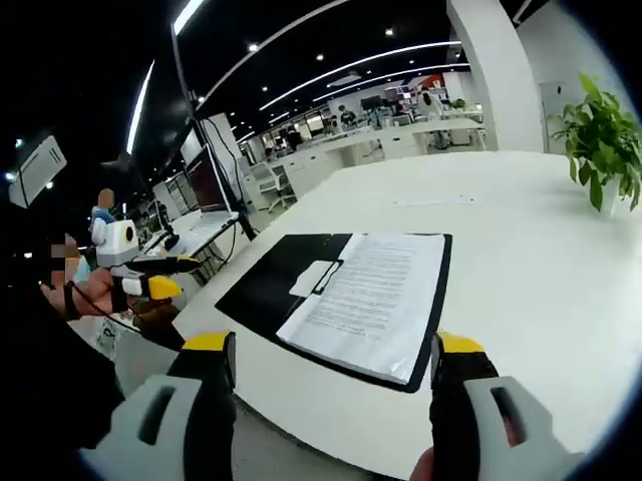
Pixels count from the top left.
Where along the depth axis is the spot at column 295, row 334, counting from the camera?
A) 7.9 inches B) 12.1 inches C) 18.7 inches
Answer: B) 12.1 inches
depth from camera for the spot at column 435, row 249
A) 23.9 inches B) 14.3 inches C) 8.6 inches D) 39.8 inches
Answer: B) 14.3 inches
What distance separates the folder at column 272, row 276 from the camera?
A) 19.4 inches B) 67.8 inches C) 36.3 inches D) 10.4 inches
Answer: A) 19.4 inches
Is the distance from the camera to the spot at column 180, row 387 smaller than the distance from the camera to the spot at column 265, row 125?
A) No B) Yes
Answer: B) Yes
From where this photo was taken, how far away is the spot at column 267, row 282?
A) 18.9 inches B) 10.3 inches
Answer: A) 18.9 inches
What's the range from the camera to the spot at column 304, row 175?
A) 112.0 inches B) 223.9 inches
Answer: A) 112.0 inches
